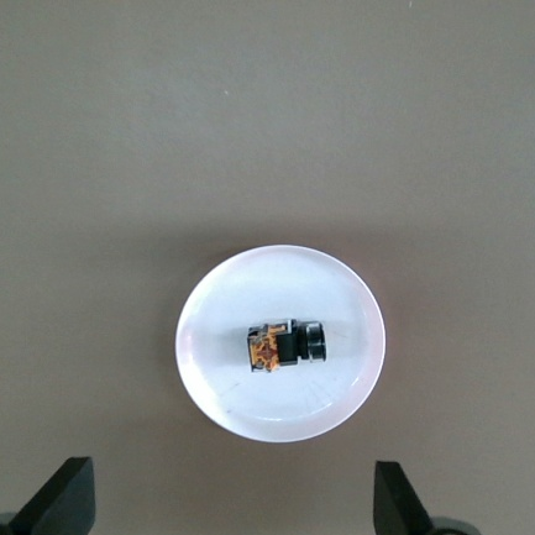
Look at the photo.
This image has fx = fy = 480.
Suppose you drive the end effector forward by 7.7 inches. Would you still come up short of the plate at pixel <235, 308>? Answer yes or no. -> Yes.
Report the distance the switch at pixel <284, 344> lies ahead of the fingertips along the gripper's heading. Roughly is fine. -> Approx. 10 inches.
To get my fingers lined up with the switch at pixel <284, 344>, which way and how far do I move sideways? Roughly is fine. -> Right by 1 inch.
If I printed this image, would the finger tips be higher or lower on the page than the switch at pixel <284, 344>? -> In the image, the finger tips appear lower than the switch at pixel <284, 344>.
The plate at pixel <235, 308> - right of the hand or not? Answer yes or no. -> No.
